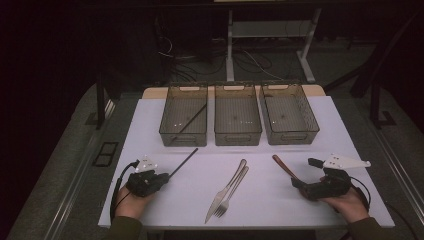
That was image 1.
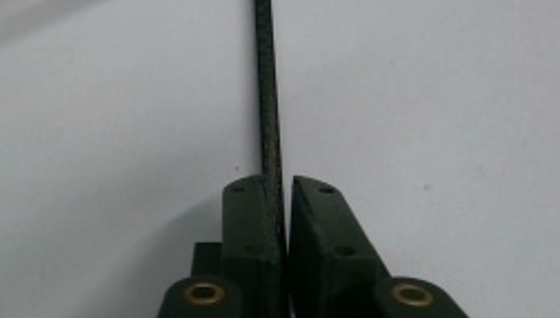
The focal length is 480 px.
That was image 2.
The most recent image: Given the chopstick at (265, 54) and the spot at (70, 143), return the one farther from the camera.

The chopstick at (265, 54).

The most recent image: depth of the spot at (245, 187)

Approx. 0.097 m.

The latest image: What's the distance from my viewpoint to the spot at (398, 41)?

Approx. 0.155 m.

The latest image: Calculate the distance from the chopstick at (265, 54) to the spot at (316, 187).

Approx. 0.059 m.

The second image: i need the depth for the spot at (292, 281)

Approx. 0.092 m.

